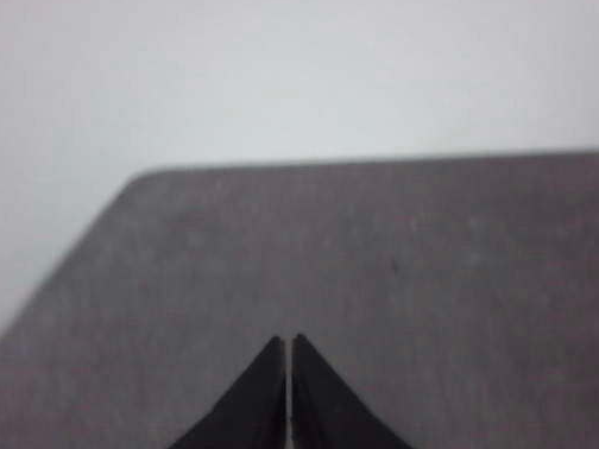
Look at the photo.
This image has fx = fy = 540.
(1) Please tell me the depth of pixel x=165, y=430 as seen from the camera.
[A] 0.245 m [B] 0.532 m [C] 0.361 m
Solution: C
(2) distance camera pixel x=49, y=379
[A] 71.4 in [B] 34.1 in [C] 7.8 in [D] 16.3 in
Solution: D
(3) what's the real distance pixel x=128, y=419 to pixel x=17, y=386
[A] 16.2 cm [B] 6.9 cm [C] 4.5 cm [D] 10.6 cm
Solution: D
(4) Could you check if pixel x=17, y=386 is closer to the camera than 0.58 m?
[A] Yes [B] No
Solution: A
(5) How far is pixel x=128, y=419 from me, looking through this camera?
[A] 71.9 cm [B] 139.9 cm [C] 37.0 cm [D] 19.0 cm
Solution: C
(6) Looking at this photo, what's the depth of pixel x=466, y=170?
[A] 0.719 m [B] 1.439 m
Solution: A
